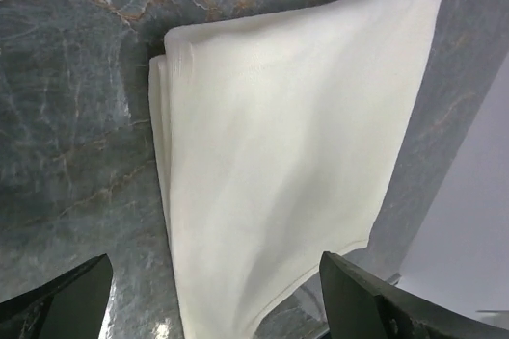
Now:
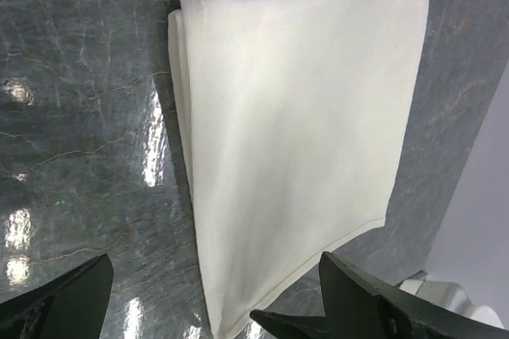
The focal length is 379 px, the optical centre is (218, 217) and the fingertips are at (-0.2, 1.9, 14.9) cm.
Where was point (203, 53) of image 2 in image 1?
[191, 99]
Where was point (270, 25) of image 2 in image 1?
[268, 63]
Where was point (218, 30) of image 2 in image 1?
[209, 76]
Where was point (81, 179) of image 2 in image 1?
[43, 246]
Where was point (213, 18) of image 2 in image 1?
[204, 66]
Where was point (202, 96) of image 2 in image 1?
[188, 139]
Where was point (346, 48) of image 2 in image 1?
[346, 78]
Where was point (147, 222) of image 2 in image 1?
[120, 278]
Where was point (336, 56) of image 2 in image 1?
[336, 87]
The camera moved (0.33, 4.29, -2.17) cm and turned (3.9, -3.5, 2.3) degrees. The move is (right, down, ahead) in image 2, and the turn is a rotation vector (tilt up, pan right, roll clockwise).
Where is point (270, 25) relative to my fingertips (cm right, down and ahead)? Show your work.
Match in image 1: (268, 63)
Lens distortion: small
Without the rotation = (268, 63) rotated by (-3.9, 3.5, -2.3) degrees = (285, 89)
Parallax in y = 89 - 25 = 64 px
Pixels from centre = 89 - 217 = -128 px
Depth = (focal length * move down - pixels from centre * move ahead) / parallax = (379 * 4.29 - (-128) * (-2.17)) / 64 = (1625.91 - 277.76) / 64 = 1348.15 / 64 = 21.1 cm
Right of the camera = (x - centre x) * depth / focal length = (270 - 218) * 21.1 / 379 = 2.9 cm
Down from the camera = (y - centre y) * depth / focal length = (25 - 217) * 21.1 / 379 = -10.7 cm
Offset = (right, down, depth) - fingertips = (2.9, -10.7, 21.1) - (-0.2, 1.9, 14.9) = (3.1, -12.6, 6.2) cm
Between the fingers? no
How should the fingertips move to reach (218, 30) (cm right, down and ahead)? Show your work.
Match in image 1: (209, 76)
Lens distortion: small
Without the rotation = (209, 76) rotated by (-3.9, 3.5, -2.3) degrees = (227, 105)
Parallax in y = 105 - 30 = 75 px
Pixels from centre = 105 - 217 = -112 px
Depth = (focal length * move down - pixels from centre * move ahead) / parallax = (379 * 4.29 - (-112) * (-2.17)) / 75 = (1625.91 - 243.04) / 75 = 1382.87 / 75 = 18.4 cm
Right of the camera = (x - centre x) * depth / focal length = (218 - 218) * 18.4 / 379 = 0.0 cm
Down from the camera = (y - centre y) * depth / focal length = (30 - 217) * 18.4 / 379 = -9.1 cm
Offset = (right, down, depth) - fingertips = (0.0, -9.1, 18.4) - (-0.2, 1.9, 14.9) = (0.2, -11.0, 3.5) cm
Between the fingers? no
